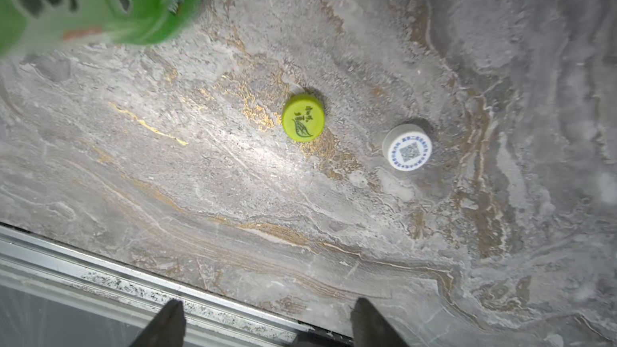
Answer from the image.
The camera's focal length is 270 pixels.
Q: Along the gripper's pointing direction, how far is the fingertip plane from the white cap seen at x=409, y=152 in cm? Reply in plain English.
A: The along-axis distance from the fingertips to the white cap seen at x=409, y=152 works out to 11.0 cm.
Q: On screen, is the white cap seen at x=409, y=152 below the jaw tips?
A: No.
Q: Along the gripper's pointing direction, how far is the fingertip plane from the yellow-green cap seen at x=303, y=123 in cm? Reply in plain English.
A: The along-axis distance from the fingertips to the yellow-green cap seen at x=303, y=123 works out to 11.5 cm.
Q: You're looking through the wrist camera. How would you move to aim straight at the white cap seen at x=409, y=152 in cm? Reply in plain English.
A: Getting the TCP in line with the white cap seen at x=409, y=152 takes 9.7 cm right and 1.0 cm up.
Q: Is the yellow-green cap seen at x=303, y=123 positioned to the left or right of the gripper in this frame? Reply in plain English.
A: Relative to the gripper, the yellow-green cap seen at x=303, y=123 is on the right.
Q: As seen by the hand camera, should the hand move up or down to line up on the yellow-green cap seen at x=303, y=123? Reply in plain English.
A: In the camera picture, the vertical way to aim at the yellow-green cap seen at x=303, y=123 is up.
